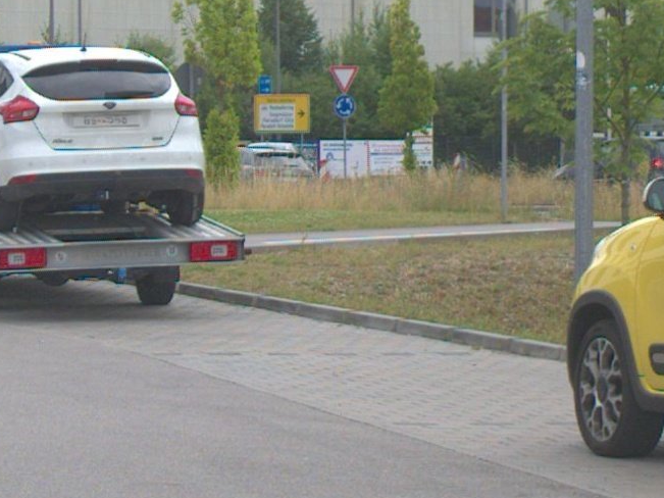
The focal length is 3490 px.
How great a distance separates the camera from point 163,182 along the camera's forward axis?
27.7 m

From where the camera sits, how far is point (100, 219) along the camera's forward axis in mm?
28709

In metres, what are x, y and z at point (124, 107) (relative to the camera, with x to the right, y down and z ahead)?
(-1.63, -1.11, 27.65)

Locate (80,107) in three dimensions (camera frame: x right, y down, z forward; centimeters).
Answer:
(-199, -111, 2760)

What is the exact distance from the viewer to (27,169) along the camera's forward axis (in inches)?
1092

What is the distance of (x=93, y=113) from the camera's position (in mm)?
27676

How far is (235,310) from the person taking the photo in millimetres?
28577

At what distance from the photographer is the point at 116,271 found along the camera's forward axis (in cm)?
2759

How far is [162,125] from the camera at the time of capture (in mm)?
27703

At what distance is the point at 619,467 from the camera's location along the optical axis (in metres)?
15.7

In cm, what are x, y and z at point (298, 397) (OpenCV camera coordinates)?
(-19, 82, 1940)

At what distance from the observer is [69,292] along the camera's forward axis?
90.1ft
